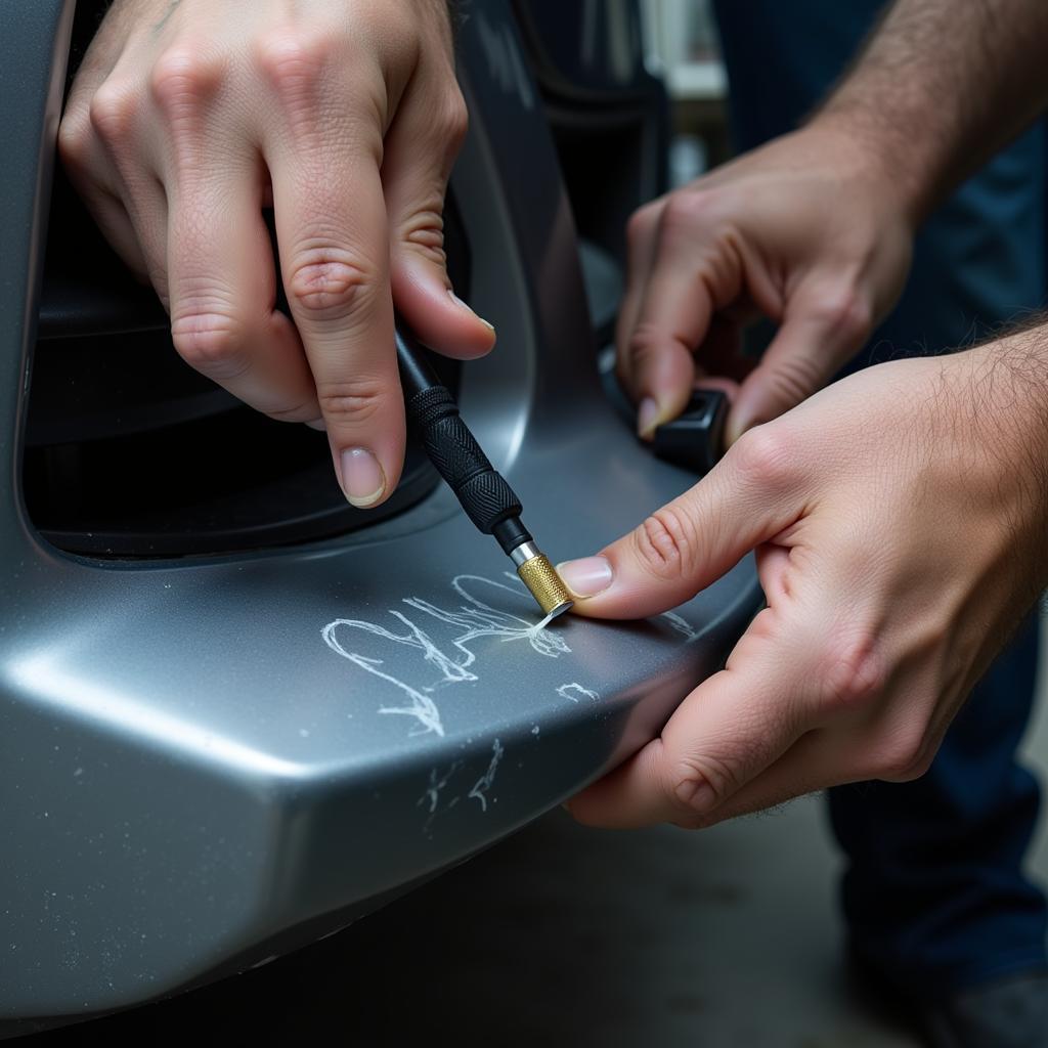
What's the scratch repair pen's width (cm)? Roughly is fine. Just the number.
1
